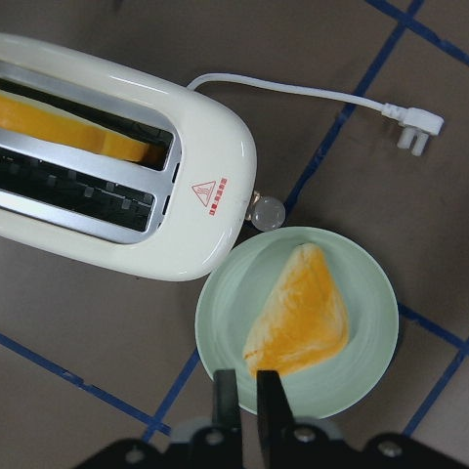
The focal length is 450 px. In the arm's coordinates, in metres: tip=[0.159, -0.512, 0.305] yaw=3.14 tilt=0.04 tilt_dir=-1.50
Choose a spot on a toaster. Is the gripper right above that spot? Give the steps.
Toaster: at (152, 207)
Spot straight below the gripper: (226, 273)
Offset right in the image ≈ -0.049 m
Offset up in the image ≈ 0.067 m
Image right, in the arm's axes = (cos(yaw), sin(yaw)) = (cos(3.14), sin(3.14)) = (-1.000, 0.002)
Image up, in the arm's axes = (-sin(yaw), cos(yaw)) = (-0.002, -1.000)
Move = offset right · image right + offset up · image up = -0.049 · (-1.000, 0.002) + 0.067 · (-0.002, -1.000) = (0.049, -0.067) m
Goal = tip + move = (0.159, -0.512) + (0.049, -0.067) = (0.208, -0.579) m
Distance to move = √(0.049² + (-0.067)²) = 0.083 m
Lined up (within 0.02 m)? 0.083 ≥ 0.02, so no
